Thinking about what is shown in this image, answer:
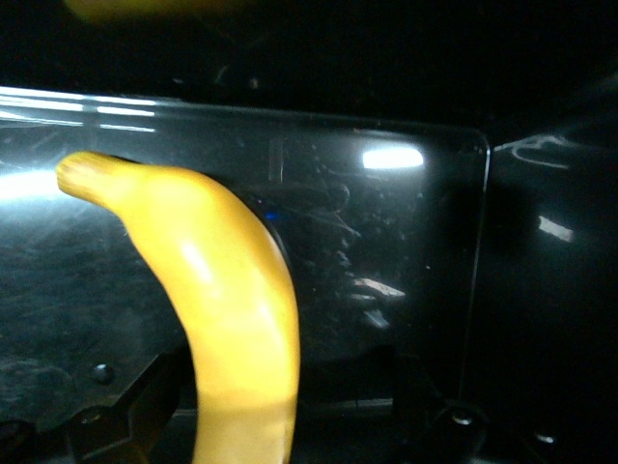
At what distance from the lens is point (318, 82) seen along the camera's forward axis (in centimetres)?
11.5

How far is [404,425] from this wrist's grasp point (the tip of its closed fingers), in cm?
5.2

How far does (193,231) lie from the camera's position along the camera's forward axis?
0.11 meters

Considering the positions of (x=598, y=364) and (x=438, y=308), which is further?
(x=438, y=308)

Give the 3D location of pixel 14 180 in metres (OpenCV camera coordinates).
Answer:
(-0.111, -0.021, 0.138)

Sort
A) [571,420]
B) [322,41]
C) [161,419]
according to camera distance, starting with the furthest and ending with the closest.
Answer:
[161,419]
[571,420]
[322,41]

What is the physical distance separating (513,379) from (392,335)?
0.05 metres

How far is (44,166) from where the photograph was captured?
138 millimetres

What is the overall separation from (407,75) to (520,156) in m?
0.06

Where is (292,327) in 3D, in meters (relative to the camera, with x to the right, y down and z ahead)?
(-0.006, 0.028, 0.116)

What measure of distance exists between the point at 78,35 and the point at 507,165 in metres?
0.14

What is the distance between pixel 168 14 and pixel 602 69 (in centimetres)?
10.7

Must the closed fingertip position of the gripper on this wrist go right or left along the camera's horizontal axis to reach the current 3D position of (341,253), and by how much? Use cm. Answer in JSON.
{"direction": "right", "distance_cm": 2.2}

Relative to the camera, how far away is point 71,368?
0.482 feet

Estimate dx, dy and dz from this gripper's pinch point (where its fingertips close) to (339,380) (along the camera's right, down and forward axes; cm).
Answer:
(2.2, -0.3, -1.1)

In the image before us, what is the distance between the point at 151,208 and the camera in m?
0.11

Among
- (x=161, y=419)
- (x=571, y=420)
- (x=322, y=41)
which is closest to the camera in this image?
(x=322, y=41)

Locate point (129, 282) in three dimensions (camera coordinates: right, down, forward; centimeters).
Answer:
(-7.1, 1.8, 14.5)

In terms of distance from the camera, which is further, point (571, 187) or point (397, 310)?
point (397, 310)

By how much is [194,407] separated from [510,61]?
16.0 centimetres

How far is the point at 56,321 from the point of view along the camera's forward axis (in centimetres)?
14.5

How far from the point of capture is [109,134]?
139 mm

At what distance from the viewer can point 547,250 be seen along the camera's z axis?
0.403 feet

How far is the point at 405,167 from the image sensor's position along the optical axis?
147mm

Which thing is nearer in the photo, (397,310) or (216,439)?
(216,439)

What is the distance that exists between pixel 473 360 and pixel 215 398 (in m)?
0.10
